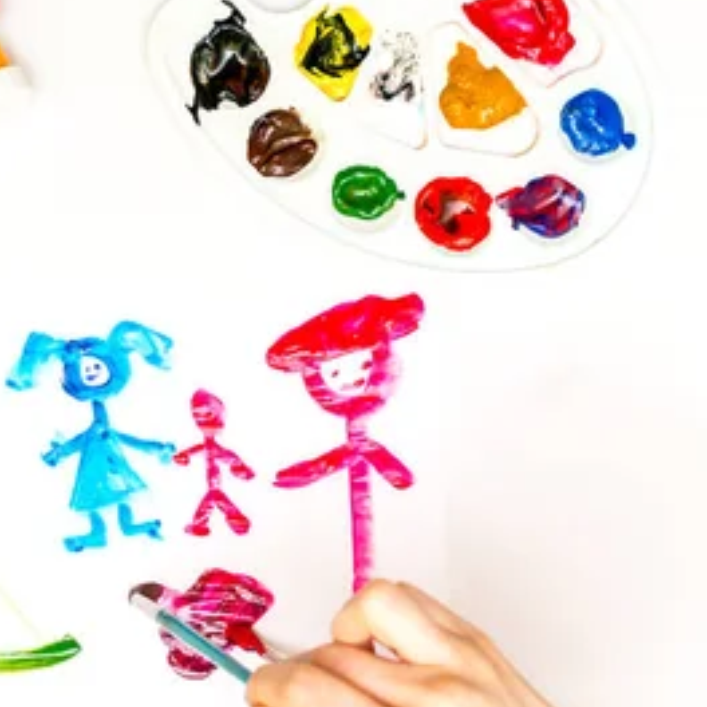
Operator: i need the depth for the white plastic paint palette at column 427, row 113
Robot: 101.8 cm.
Operator: How far away does the paintbrush at column 194, row 638 sit from the point where this was shot?
Robot: 93.9 cm.
